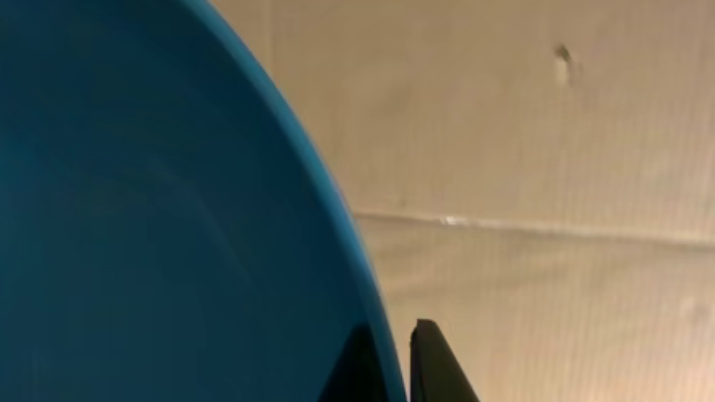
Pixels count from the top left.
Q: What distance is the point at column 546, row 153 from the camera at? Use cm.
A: roughly 34.5 centimetres
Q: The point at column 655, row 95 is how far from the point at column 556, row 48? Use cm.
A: roughly 7.0 centimetres
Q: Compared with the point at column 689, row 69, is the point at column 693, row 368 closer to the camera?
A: no
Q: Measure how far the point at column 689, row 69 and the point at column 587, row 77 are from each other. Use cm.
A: roughly 6.2 centimetres
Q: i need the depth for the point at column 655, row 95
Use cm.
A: roughly 31.8 centimetres
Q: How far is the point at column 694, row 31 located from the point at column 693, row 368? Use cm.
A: roughly 23.6 centimetres
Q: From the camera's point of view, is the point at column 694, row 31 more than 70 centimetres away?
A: no
